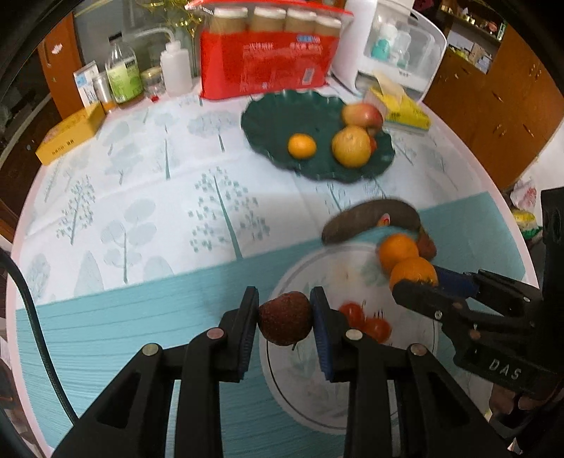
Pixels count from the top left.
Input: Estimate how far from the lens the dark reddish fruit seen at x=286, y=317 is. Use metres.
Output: It's 0.100 m away.
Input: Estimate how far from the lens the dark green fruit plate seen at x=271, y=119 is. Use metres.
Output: It's 0.311 m away.
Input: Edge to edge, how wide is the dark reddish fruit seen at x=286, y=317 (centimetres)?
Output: Probably around 2.8 cm.
